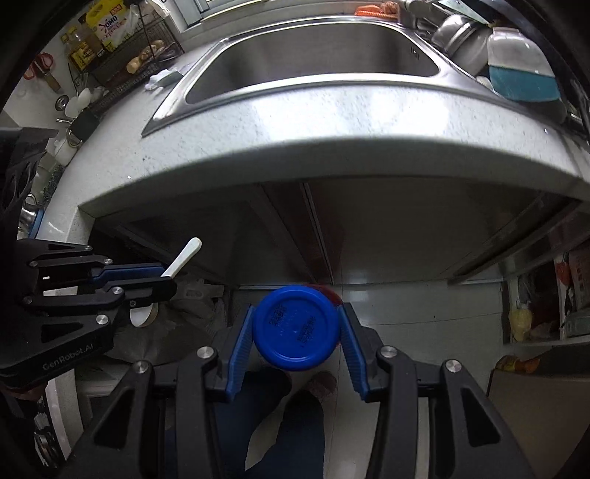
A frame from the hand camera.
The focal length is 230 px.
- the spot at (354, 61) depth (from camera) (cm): 38
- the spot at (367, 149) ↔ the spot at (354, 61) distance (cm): 45
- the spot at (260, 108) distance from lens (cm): 18
